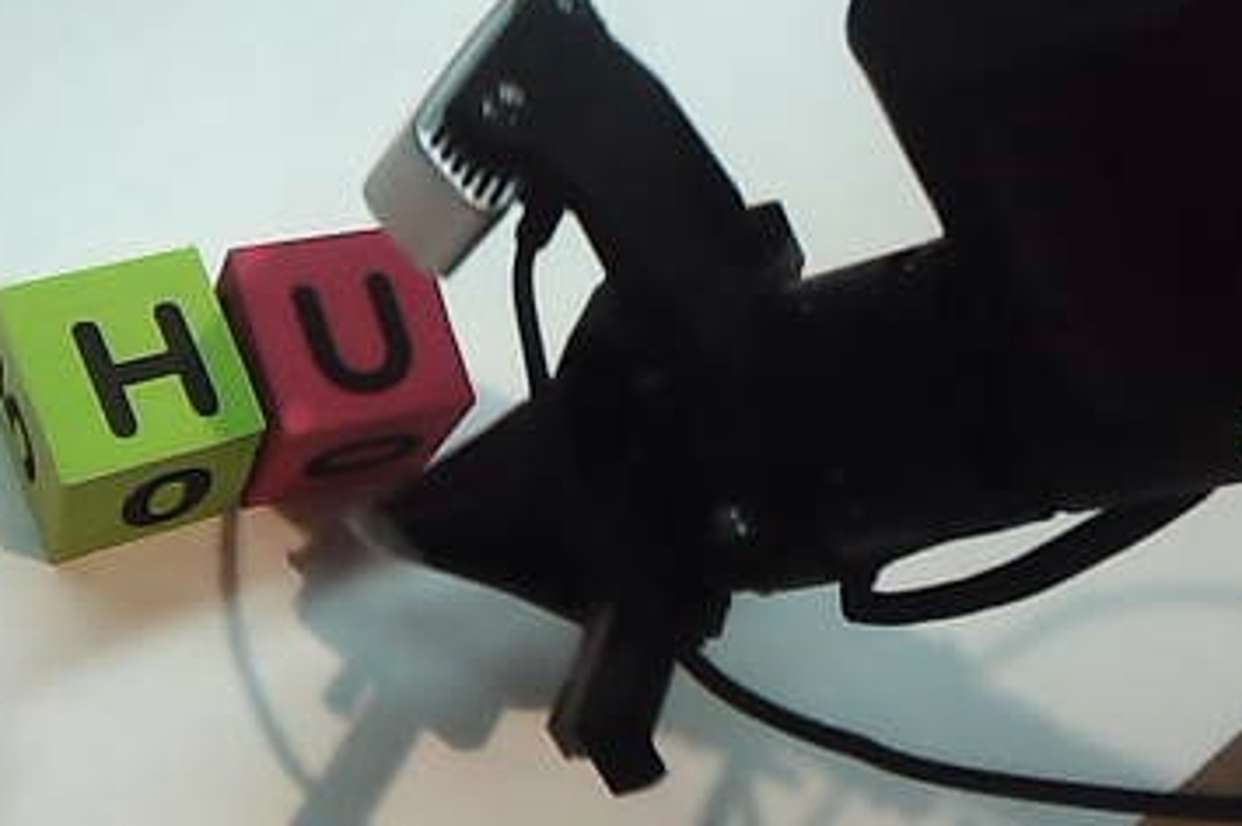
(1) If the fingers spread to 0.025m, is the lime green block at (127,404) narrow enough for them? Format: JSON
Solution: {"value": false}
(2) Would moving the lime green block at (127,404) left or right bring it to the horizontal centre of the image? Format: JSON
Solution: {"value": "right"}
